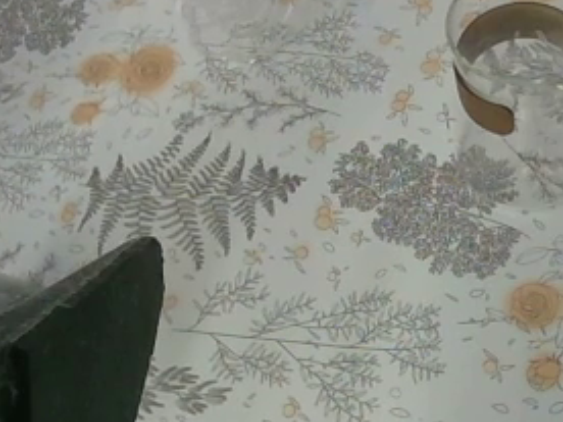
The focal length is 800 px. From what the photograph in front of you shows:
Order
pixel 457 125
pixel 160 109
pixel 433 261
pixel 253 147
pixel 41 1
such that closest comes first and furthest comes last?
pixel 433 261 → pixel 457 125 → pixel 253 147 → pixel 160 109 → pixel 41 1

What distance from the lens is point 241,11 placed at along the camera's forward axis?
2.003 ft

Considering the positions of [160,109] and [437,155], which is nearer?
[437,155]

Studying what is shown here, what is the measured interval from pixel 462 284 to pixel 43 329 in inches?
15.22

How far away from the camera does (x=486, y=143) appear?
502 millimetres

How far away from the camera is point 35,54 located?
651mm

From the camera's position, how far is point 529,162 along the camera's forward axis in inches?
19.20

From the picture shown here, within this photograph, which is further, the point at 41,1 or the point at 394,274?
the point at 41,1

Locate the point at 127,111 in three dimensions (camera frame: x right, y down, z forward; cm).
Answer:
(-11.0, -7.3, 59.9)

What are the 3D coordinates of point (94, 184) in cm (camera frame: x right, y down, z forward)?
(-12.8, -1.9, 57.8)

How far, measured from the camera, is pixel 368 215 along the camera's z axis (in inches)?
19.90

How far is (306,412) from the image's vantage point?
1.521 feet

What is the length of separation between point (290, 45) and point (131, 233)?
17.3cm

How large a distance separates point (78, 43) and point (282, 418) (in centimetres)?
34.3

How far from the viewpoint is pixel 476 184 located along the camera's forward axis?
492 millimetres

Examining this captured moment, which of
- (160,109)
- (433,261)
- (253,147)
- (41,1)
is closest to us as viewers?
(433,261)

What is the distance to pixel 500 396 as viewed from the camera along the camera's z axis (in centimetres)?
43.4

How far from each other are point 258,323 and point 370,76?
0.186 m

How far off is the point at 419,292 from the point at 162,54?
27.7 centimetres

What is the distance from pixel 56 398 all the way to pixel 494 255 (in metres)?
0.391

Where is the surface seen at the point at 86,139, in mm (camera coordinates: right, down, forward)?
(-138, -52, 599)

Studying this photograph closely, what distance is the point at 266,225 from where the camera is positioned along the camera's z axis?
0.525 meters

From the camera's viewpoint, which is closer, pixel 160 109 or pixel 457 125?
pixel 457 125
